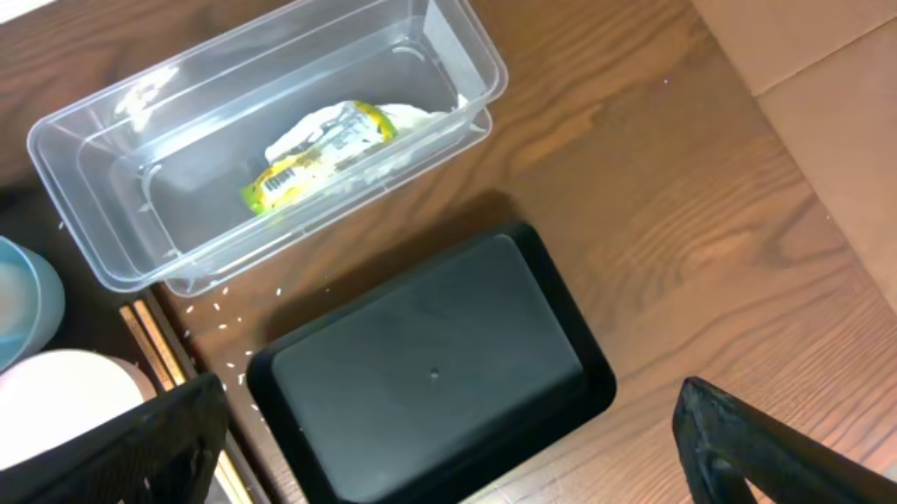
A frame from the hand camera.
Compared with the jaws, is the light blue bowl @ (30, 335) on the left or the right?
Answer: left
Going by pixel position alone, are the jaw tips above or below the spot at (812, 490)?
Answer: above
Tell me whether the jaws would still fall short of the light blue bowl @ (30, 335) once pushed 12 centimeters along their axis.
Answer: yes
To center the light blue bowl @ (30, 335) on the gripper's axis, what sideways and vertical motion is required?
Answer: left: 31.3 centimeters / down: 12.8 centimeters
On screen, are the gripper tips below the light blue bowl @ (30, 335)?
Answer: yes
